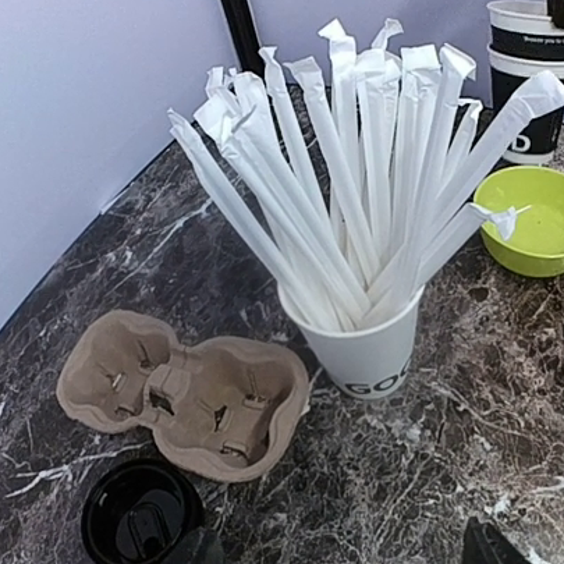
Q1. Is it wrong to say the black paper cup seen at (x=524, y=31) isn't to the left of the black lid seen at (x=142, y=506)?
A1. no

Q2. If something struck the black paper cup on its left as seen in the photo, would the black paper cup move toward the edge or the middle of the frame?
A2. the edge

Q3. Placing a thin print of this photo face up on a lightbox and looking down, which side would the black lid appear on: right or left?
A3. left

